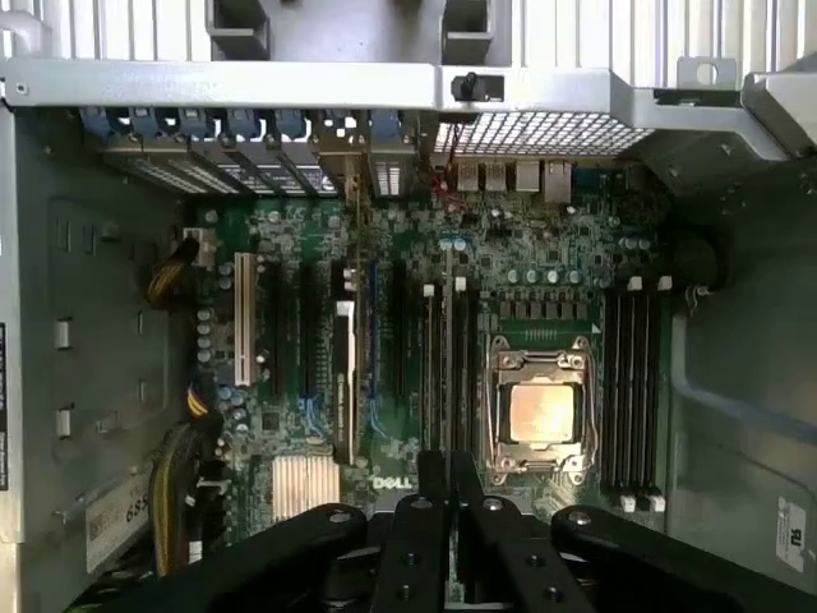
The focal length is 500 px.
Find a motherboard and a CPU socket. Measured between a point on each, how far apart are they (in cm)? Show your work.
Motherboard: at (480, 318), depth ~ 34.0 cm
CPU socket: at (540, 424), depth ~ 33.8 cm
Offset in the image plane ~ 8.2 cm
Depth offset = 34.0 - 33.8 = 0.2 cm
Total distance = sqrt(offset in the image plane**2 + depth offset**2) = sqrt(8.2**2 + 0.2**2) = 8.2 cm
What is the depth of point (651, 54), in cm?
35.6
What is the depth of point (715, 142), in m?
0.223
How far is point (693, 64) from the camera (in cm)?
20.5
